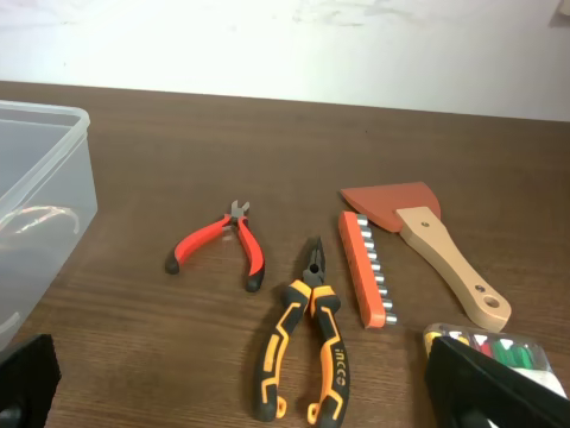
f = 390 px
Comparing the orange bit holder @ [369, 271] and the tools @ [271, 386], the smaller distance from the camera belongs to the tools.
